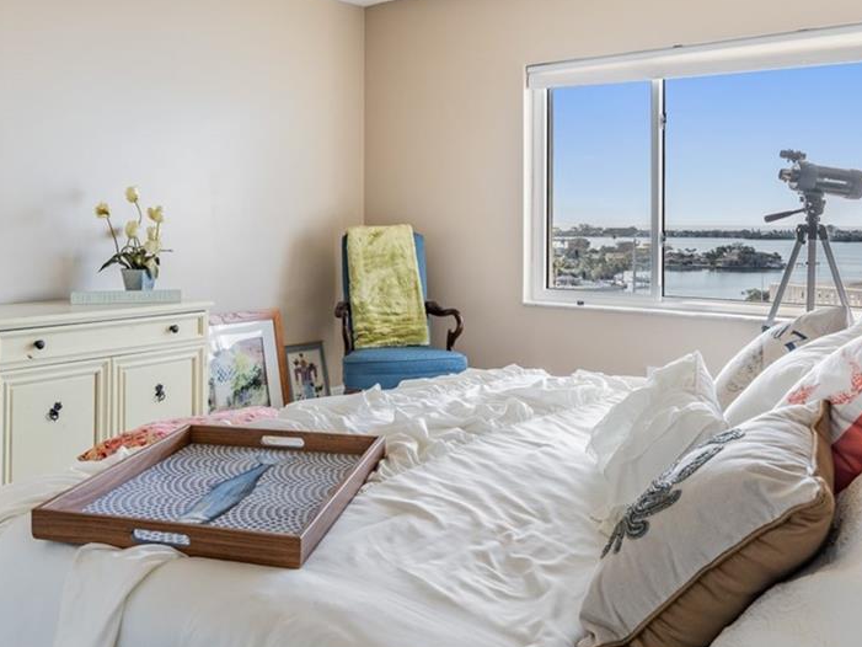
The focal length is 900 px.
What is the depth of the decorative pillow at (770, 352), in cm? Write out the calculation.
Endpoints: (714, 393), (840, 307)
True size ~ 37.8 cm
Apparent size = sqrt((840 - 714)**2 + (393 - 307)**2) = 153 px
Depth = focal length * true size / apparent size = 900 * 37.8 / 153 = 222.4 cm
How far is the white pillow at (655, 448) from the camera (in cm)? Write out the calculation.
Endpoints: (697, 353), (605, 527)
True size ~ 36.9 cm
Apparent size = sqrt((697 - 605)**2 + (527 - 353)**2) = 197 px
Depth = focal length * true size / apparent size = 900 * 36.9 / 197 = 168.6 cm
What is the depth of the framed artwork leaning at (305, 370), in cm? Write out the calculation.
Endpoints: (303, 343), (311, 398)
True size ~ 32.6 cm
Apparent size = sqrt((311 - 303)**2 + (398 - 343)**2) = 56 px
Depth = focal length * true size / apparent size = 900 * 32.6 / 56 = 523.9 cm
